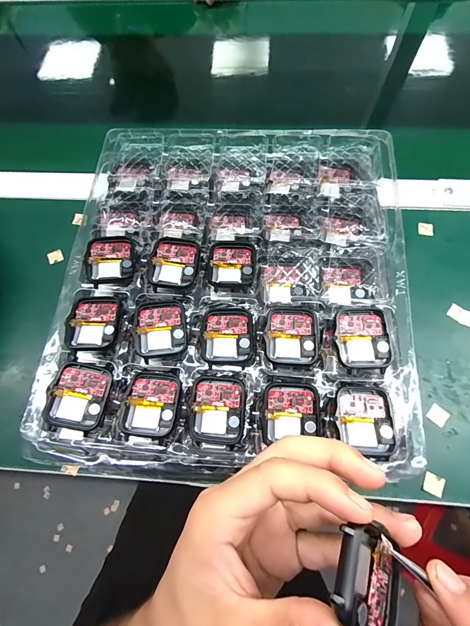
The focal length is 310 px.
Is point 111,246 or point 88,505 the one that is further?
point 88,505

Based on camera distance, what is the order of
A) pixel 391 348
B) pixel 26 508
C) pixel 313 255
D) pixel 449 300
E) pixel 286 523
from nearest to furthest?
pixel 286 523, pixel 391 348, pixel 313 255, pixel 449 300, pixel 26 508

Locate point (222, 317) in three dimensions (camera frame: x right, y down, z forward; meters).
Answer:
(-0.009, 0.003, 0.235)

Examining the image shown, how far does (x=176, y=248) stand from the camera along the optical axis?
251 mm

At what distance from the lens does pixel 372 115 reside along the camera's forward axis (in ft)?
2.353

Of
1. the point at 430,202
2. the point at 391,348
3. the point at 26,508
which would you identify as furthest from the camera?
the point at 26,508

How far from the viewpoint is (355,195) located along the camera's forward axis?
275 mm

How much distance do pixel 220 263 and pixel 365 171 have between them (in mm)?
167

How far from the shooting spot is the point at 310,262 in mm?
252

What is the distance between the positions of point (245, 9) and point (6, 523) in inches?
52.57

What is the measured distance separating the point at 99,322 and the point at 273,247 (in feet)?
0.495

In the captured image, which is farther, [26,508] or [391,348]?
[26,508]

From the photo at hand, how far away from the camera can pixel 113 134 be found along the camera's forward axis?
0.997ft

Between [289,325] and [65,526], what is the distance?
997mm

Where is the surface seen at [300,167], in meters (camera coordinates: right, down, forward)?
(0.061, -0.136, 0.290)

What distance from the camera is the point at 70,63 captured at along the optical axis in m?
1.380

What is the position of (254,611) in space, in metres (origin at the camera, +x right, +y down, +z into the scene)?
(0.009, 0.129, 0.134)

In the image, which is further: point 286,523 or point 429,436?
point 429,436

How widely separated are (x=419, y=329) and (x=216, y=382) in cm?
21.9

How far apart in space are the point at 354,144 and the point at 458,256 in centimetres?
16.7

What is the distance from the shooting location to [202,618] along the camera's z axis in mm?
140

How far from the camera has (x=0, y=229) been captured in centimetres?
35.9

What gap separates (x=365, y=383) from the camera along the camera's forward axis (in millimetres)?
216
